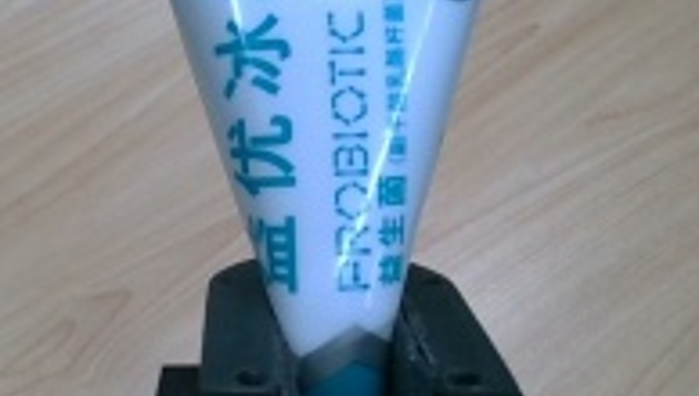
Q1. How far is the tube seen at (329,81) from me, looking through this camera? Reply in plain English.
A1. Approximately 0.080 meters.

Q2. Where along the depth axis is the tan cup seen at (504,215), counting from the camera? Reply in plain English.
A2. I can't answer that: there isn't a tan cup in the photo.

